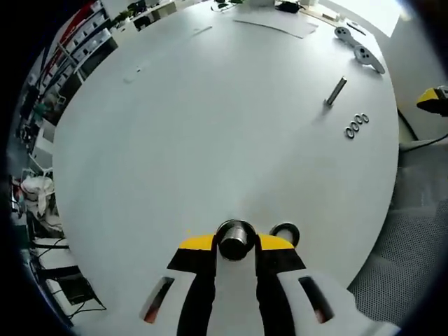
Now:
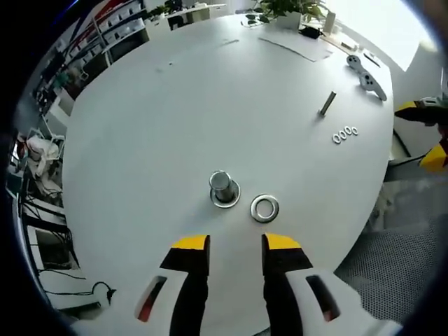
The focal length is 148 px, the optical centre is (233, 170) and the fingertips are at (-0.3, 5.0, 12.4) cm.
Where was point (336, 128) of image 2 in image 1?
[346, 118]
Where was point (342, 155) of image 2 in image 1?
[357, 150]
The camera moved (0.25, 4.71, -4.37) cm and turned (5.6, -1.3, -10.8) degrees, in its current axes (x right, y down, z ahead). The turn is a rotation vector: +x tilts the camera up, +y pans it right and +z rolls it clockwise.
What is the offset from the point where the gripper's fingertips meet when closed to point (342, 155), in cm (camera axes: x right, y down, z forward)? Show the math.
In image 1: (357, 150)
Lens distortion: too large to triangulate
Estimated depth: about 20.4 cm
Right of the camera: about 18.7 cm
Down from the camera: about -2.6 cm
From the fingertips = (right, down, depth) - fingertips = (18.7, -2.6, 20.4) - (-0.3, 5.0, 12.4) = (19.0, -7.6, 8.0) cm
Between the fingers? no
